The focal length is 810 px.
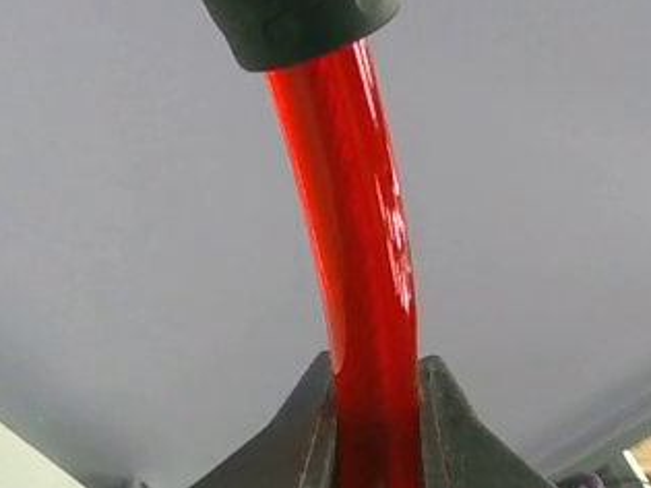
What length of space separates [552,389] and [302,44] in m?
0.825

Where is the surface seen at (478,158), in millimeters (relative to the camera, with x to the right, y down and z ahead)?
(140, -78, 730)

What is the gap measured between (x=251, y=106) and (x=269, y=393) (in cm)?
30.8

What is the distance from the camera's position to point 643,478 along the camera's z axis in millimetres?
1050

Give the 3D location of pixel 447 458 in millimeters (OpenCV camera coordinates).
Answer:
(15, 25, 94)

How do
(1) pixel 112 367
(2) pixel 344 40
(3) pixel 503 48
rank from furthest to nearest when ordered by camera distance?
(1) pixel 112 367 → (3) pixel 503 48 → (2) pixel 344 40

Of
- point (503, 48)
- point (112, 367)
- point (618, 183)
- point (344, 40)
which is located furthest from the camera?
point (112, 367)

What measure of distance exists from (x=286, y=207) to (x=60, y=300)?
0.232 m

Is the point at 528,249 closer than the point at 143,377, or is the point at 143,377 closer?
the point at 528,249

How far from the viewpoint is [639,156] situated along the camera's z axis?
0.735 m

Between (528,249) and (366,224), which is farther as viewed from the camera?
(528,249)

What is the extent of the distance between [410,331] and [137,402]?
2.547ft

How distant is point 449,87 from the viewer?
700 millimetres

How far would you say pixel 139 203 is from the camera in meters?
0.741

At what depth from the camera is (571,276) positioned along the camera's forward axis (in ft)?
2.586

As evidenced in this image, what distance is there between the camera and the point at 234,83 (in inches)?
27.40

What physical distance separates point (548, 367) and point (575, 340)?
41 millimetres

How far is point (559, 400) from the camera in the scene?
0.855 m

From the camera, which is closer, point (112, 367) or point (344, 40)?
point (344, 40)

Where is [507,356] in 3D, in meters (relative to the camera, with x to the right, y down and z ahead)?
(0.191, 0.118, 0.827)

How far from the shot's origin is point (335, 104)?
8.8cm

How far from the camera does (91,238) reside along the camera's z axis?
75.3 centimetres

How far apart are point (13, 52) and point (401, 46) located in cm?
31.7
